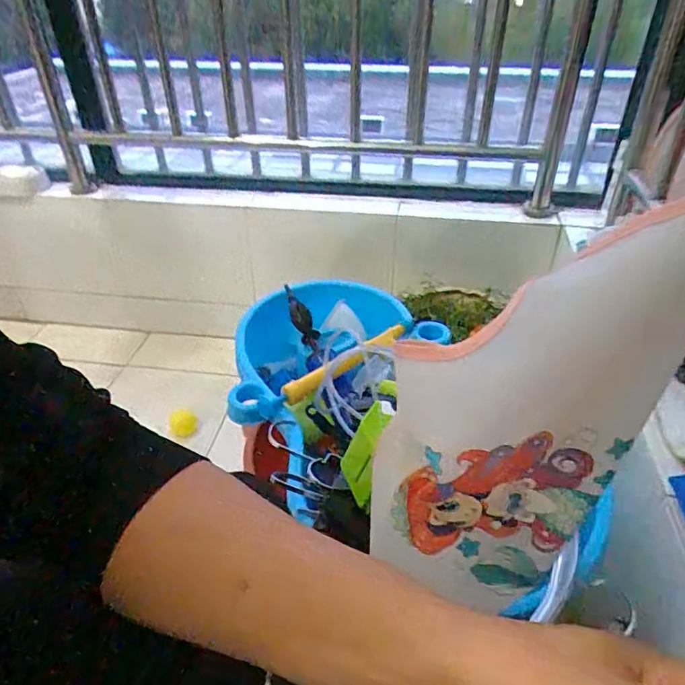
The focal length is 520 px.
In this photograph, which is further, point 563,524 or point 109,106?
point 109,106

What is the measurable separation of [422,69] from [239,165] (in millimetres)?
516

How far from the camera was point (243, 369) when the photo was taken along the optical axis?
71.5cm

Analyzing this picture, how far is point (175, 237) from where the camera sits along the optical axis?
1.235 metres

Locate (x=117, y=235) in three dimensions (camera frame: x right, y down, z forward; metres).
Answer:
(-0.534, -0.253, 1.236)

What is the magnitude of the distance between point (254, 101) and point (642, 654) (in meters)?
1.186

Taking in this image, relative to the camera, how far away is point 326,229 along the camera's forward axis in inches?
47.80

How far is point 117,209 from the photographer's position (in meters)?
1.212

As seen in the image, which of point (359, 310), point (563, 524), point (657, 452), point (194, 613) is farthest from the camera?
point (359, 310)

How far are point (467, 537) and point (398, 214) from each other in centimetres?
89.3

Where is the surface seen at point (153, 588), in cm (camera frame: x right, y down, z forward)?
(-10.1, 13.1, 27.8)

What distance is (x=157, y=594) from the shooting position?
278mm

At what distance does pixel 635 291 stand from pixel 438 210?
885mm

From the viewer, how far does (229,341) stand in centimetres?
128.5

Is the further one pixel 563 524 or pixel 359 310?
pixel 359 310

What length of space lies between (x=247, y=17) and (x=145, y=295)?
65.9cm

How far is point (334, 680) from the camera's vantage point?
0.808ft

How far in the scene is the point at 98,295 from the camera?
128.4 centimetres

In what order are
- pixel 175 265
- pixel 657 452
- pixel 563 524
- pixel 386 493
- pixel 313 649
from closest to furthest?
pixel 313 649 → pixel 563 524 → pixel 386 493 → pixel 657 452 → pixel 175 265

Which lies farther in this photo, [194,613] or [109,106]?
[109,106]

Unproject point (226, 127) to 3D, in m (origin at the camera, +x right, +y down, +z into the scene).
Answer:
(-0.252, -0.467, 1.131)

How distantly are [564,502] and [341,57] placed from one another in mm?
1089

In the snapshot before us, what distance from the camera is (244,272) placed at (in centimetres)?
126.5
